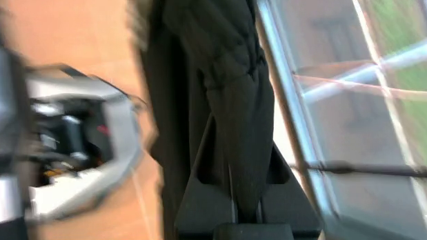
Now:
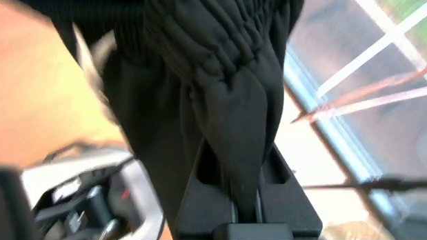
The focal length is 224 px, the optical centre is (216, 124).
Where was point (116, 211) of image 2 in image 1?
[89, 142]
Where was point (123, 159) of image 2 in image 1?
[110, 95]
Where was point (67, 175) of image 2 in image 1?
[48, 95]
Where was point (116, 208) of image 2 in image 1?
[90, 140]
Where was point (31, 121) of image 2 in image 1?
[12, 31]
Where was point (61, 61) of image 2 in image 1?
out of view
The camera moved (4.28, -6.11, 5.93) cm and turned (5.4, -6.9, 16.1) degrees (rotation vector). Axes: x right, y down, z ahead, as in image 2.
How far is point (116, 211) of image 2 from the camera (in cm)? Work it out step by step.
In image 1: (89, 142)
Lens distortion: small
Corrected for the turn = (89, 142) rotated by (-5.4, 6.9, -16.1) degrees = (132, 191)
Shift in y = 191 - 211 = -20 px
Pixels from centre = 191 - 124 = 67 px
Depth = (focal length × move down - pixels from centre × move ahead) / shift = (224 × (-6.11) - 67 × 5.93) / (-20) = (-1368.64 - 397.31) / (-20) = -1765.95 / (-20) = 88.3 cm
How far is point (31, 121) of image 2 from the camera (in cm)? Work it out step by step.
In image 1: (12, 31)
Lens distortion: small
Corrected for the turn = (12, 31) rotated by (-5.4, 6.9, -16.1) degrees = (48, 111)
Shift in x = 48 - 31 = 17 px
Pixels from centre = 48 - 216 = -168 px
Depth = (focal length × move right - pixels from centre × move ahead) / shift = (224 × 4.28 - (-168) × 5.93) / 17 = (958.72 - (-996.24)) / 17 = 1954.96 / 17 = 115.0 cm
